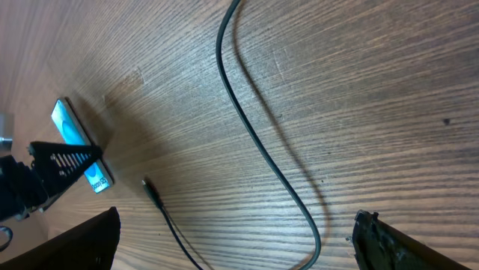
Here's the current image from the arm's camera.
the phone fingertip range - 36.8 cm.
